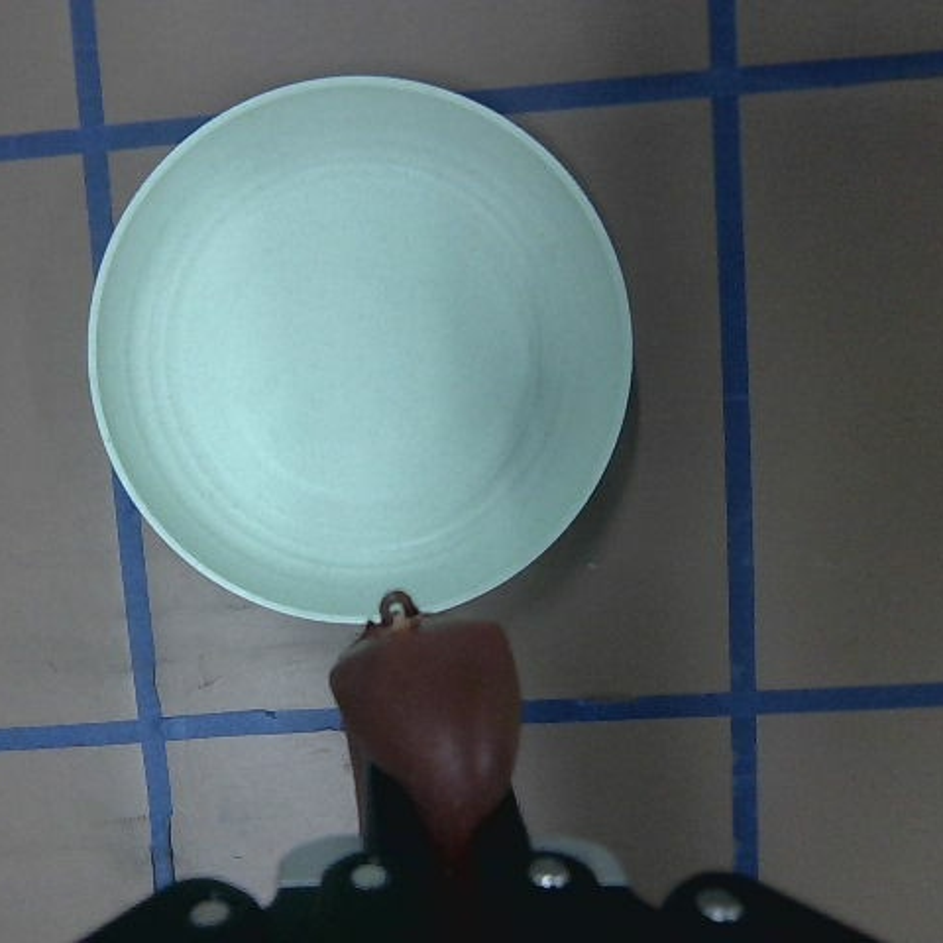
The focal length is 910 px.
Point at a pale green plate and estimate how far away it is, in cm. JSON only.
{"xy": [362, 319], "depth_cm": 35.1}
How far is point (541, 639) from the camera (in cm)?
36.3
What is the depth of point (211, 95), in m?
0.348
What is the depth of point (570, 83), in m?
0.339
